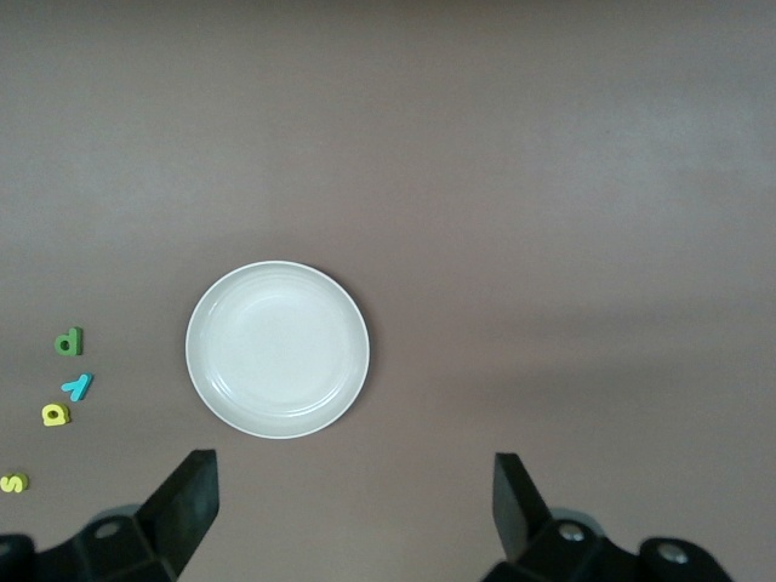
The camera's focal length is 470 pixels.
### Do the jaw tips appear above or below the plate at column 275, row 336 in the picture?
below

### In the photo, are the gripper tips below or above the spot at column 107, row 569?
above

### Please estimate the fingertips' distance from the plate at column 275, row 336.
roughly 0.382 m

